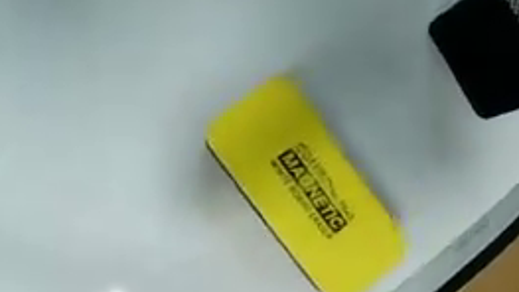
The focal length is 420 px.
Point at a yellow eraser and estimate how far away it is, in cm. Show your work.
Pixel: (273, 146)
Edge pixels: (241, 101), (376, 281)
Size in pixels = sqrt((376 - 241)^2 + (281 - 101)^2) = 225 px
Physical size: about 10.9 cm
Distance = focal length * physical size / size in pixels = 420 * 10.9 / 225 = 20.3 cm
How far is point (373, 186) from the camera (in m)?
0.229
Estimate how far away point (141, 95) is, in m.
0.207
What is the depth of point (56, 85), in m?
0.197
